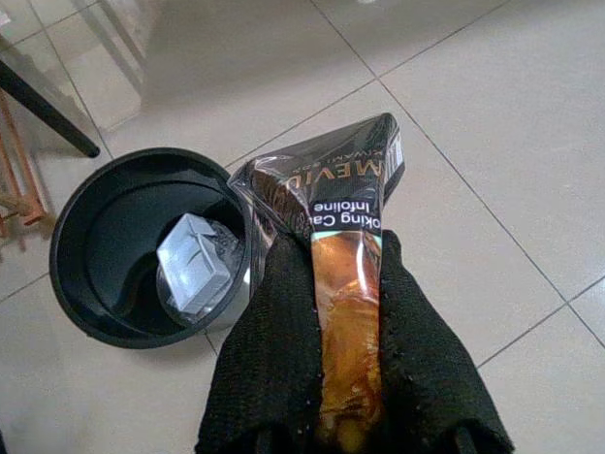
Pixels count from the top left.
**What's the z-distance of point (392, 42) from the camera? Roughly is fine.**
Approximately 79 cm

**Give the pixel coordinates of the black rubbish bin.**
(95, 214)

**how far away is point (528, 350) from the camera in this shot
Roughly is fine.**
Approximately 62 cm

